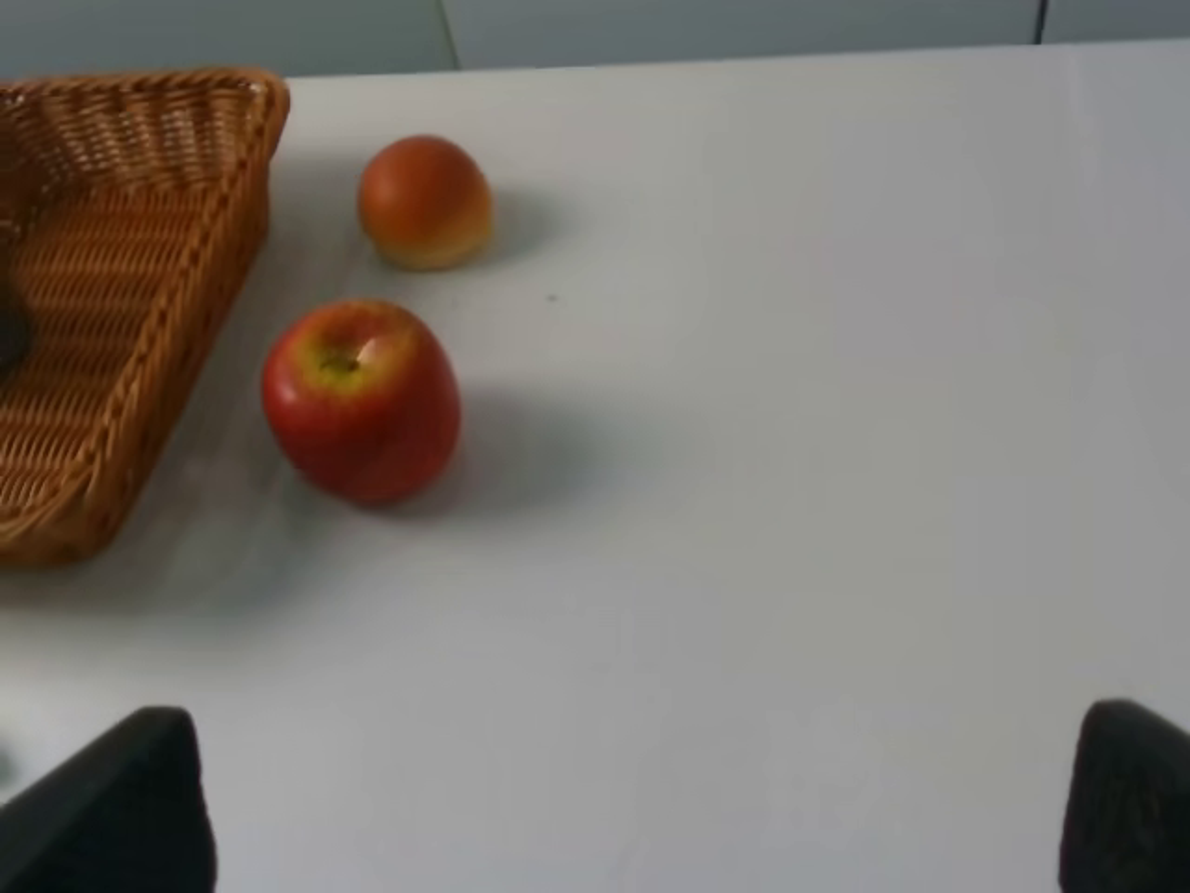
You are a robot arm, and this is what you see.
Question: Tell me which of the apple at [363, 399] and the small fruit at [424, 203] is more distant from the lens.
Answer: The small fruit lies farther out.

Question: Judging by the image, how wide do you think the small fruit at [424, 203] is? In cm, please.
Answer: About 6.6 centimeters.

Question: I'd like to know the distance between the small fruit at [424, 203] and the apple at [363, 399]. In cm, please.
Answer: Around 15.1 centimeters, point to point.

